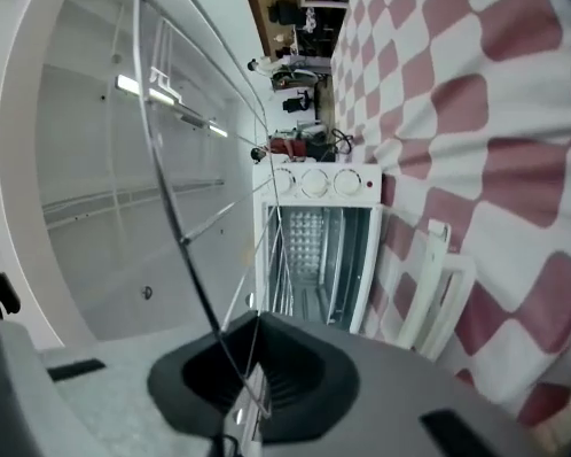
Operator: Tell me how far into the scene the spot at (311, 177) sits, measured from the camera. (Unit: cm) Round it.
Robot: approx. 32cm
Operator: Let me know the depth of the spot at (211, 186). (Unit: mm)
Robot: approx. 5105mm
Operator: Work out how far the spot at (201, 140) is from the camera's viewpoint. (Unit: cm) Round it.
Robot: approx. 427cm
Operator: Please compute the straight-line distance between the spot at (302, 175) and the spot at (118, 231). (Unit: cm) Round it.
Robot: approx. 311cm
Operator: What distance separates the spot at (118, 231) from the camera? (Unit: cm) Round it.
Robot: approx. 198cm
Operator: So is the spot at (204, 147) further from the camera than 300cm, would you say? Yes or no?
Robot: yes
